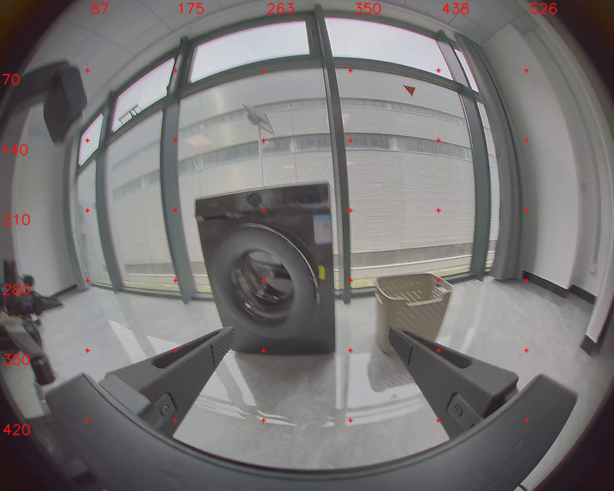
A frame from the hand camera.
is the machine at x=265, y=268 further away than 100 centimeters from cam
no
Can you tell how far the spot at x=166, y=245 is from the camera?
The camera is 134.8 centimeters from the spot at x=166, y=245.
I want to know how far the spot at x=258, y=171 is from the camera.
It's about 120.1 centimeters away.
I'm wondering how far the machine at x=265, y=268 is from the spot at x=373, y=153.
112.5 centimeters or so.
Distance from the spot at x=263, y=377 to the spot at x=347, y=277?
Around 85.3 centimeters.
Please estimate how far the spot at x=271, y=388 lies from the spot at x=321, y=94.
Around 192.7 centimeters.
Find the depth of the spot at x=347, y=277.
Around 121.5 centimeters.
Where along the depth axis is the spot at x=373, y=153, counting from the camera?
Around 111.7 centimeters.
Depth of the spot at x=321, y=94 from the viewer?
It's roughly 104.6 centimeters from the lens.
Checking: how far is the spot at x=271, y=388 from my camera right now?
It's 58.5 centimeters away.
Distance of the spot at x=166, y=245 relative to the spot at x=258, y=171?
That's roughly 118.3 centimeters.
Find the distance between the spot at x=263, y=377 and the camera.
I'd estimate 64.3 centimeters.
